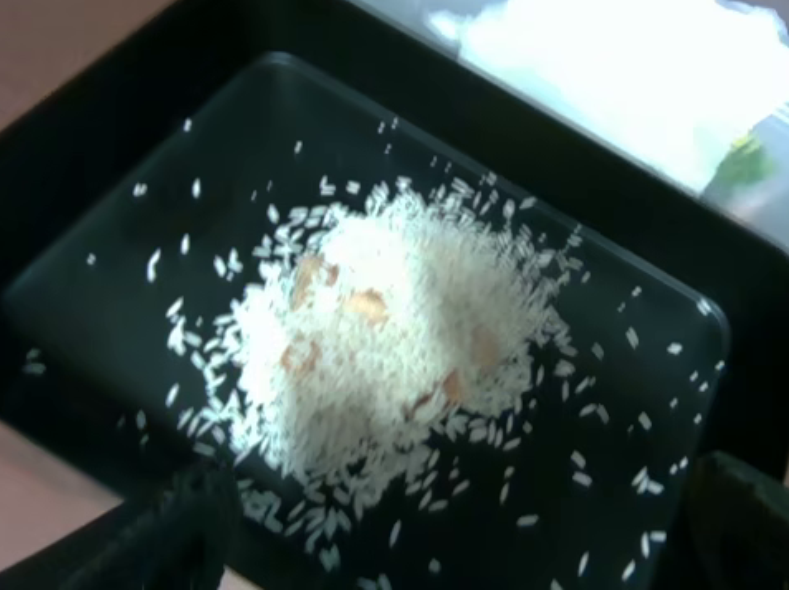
For alignment with the black tray located at <9, 200>, how much vertical motion in the tool frame does the gripper need?
[a] up: 22mm
[b] down: 22mm
=> [a]
The black tray located at <9, 200>: how far in front of the fingers, along the direction the hand points?
[a] 102mm
[b] 180mm
=> [a]
How far should you strafe to line up with the black tray located at <9, 200>?
[a] left: 149mm
[b] right: 149mm
=> [a]
